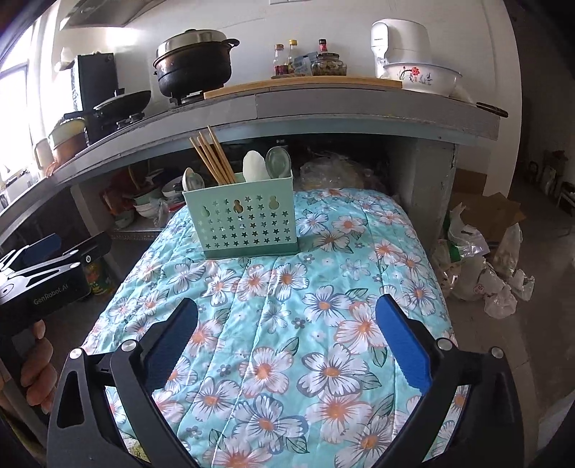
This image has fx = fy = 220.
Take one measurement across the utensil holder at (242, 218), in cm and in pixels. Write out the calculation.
True size: about 15.2 cm
Edge pixels: (237, 173), (243, 256)
Size in the image = sqrt((243 - 237)^2 + (256 - 173)^2) = 83 px
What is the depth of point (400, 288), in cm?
28.3
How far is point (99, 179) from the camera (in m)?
0.800
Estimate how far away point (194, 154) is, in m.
1.015
